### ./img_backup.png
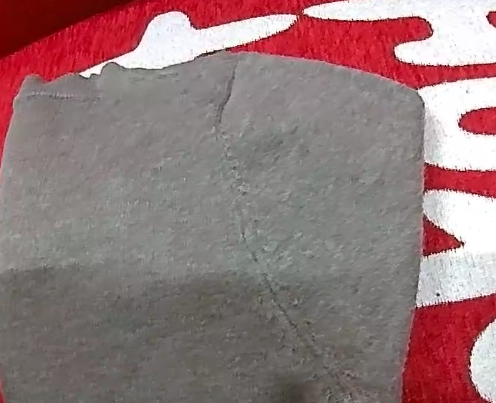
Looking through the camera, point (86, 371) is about 18 cm away.
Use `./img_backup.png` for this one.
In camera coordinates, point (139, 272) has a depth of 18 cm.
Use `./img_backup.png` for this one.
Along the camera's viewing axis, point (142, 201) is 20 cm out.
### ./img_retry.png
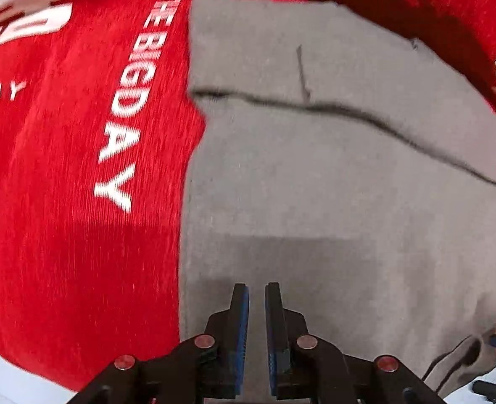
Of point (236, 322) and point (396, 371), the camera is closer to point (396, 371).
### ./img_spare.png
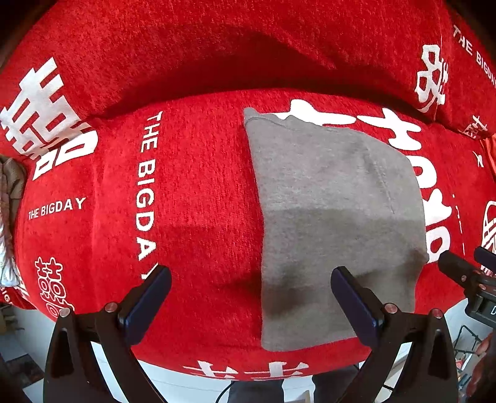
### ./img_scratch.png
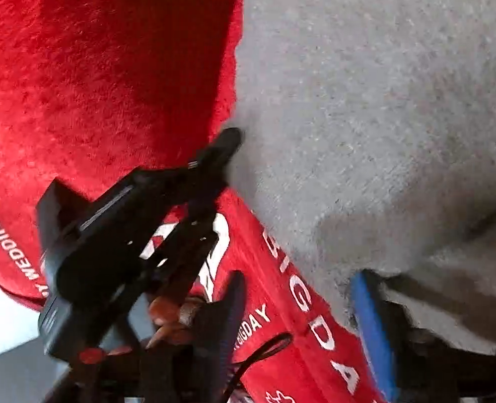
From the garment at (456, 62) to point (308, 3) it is 8 cm.
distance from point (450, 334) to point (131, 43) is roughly 30 cm
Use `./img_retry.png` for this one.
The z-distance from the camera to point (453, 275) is 15 cm.
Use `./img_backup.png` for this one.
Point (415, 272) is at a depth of 15 cm.
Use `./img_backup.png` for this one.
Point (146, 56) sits 29 cm from the camera.
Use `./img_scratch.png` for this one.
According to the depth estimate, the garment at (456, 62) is 8 cm from the camera.
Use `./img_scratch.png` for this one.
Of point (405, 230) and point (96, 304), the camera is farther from point (96, 304).
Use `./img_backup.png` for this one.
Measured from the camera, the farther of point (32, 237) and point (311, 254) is point (32, 237).
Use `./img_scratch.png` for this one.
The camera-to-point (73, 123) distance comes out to 27 cm.
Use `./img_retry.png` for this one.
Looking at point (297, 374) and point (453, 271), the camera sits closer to point (297, 374).
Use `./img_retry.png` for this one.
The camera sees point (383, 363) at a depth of 6 cm.
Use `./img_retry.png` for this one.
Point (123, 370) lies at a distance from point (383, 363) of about 8 cm.
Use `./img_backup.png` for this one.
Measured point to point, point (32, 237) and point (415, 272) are 18 cm apart.
